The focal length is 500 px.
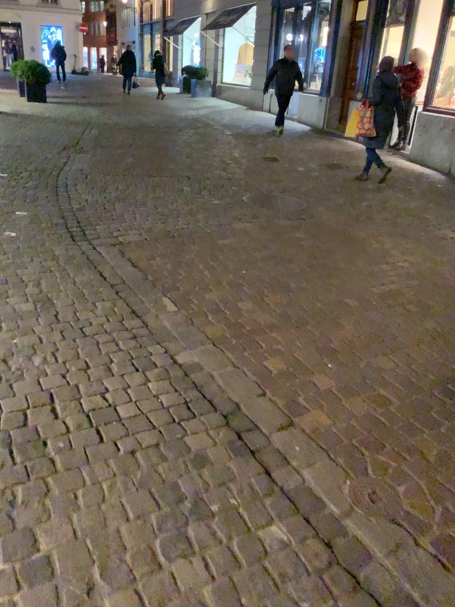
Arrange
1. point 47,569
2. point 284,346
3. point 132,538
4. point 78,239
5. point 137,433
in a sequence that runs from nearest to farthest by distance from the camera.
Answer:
point 47,569 → point 132,538 → point 137,433 → point 284,346 → point 78,239

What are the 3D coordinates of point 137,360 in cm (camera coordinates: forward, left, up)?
(241, 43, -30)

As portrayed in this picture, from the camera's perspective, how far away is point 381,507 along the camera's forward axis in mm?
1710

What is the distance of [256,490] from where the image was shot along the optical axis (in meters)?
1.74

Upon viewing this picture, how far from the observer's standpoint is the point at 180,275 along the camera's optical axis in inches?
134

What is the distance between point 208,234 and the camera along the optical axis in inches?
165

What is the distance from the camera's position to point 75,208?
4613 mm

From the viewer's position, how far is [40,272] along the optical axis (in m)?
3.26

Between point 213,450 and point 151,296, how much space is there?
137cm

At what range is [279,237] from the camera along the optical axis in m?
4.27

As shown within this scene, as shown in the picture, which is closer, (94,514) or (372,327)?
(94,514)

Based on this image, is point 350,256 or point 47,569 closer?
point 47,569

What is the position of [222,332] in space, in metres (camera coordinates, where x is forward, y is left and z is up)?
(2.73, 0.02, -0.19)

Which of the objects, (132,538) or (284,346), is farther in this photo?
(284,346)

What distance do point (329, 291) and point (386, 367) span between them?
2.96 feet

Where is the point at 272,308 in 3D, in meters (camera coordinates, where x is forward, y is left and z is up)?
(3.02, -0.28, -0.07)

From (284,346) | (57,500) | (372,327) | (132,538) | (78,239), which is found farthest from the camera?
(78,239)

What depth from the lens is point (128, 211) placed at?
466 cm

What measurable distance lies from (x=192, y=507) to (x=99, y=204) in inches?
145

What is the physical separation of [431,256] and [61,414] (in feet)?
10.8

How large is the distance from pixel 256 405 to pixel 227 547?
0.73 meters

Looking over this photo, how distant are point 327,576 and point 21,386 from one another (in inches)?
55.6

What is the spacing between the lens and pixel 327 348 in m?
2.63
